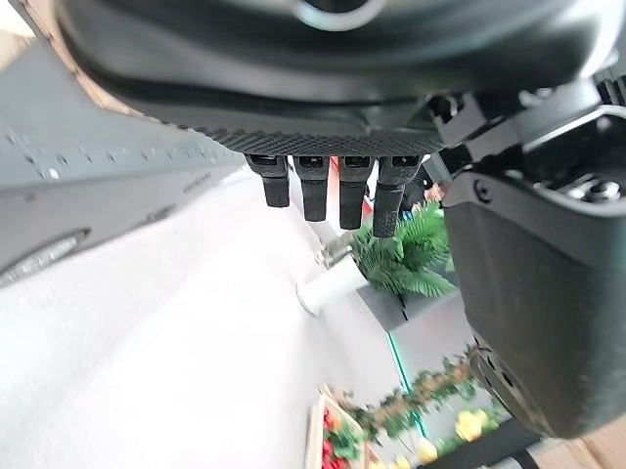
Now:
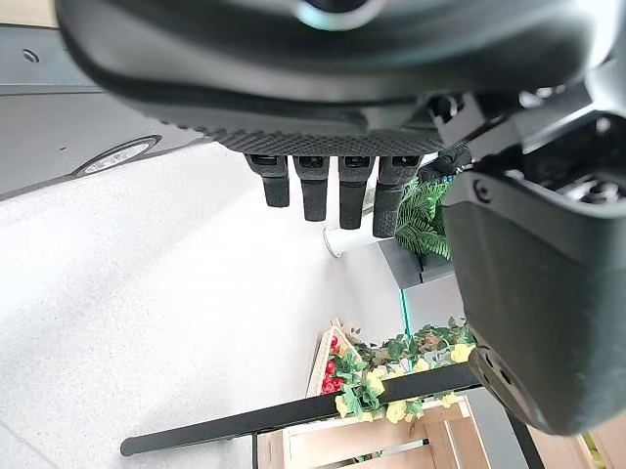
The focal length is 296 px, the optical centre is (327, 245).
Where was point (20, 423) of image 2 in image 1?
out of view
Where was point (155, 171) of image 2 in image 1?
[94, 262]
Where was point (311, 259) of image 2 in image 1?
[287, 323]
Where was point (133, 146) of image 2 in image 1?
[59, 241]
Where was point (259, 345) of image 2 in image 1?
[238, 442]
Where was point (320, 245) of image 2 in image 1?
[296, 306]
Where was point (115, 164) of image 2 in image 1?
[42, 263]
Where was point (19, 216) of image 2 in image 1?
out of view
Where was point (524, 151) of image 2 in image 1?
on the gripper
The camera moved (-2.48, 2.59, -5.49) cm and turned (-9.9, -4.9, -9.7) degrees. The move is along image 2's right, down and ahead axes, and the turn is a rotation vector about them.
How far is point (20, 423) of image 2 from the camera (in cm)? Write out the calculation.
Match in image 1: out of view, so can't triangulate
Estimated depth ≈ 44.3 cm
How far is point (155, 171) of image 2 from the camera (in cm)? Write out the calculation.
Match in image 1: (94, 262)
Lens distortion: small
With the camera's turn undone = (94, 262) rotated by (9.9, 4.9, 9.7) degrees = (134, 176)
Shift in x = 134 - 155 = -21 px
Pixels from centre = 134 - 327 = -193 px
Depth = (focal length · move right - pixels from centre · move ahead) / shift = (296 · (-2.48) - (-193) · (-5.49)) / (-21) = (-734.08 - 1059.57) / (-21) = -1793.65 / (-21) = 85.4 cm
